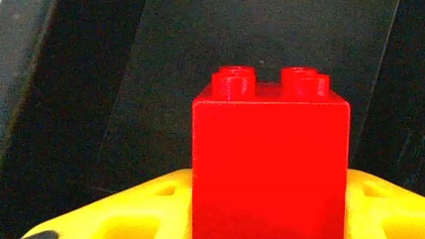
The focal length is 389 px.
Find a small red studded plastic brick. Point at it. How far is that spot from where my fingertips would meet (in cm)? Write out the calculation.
Where the fingertips would meet: pixel (268, 193), depth ≈ 9.5 cm
Small red studded plastic brick: pixel (271, 178), depth ≈ 7.3 cm
Ahead = object depth - fingertip depth = 7.3 - 9.5 = -2.2 cm
Right of the fingertips ≈ 0.0 cm
Down from the fingertips ≈ -1.0 cm
Straight-line distance = √(ahead² + right² + down²) = √((-2.2)² + 0.0² + (-1.0)²) = 2.4 cm
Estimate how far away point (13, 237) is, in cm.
8.7
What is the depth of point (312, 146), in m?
0.073
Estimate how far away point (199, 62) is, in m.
0.150
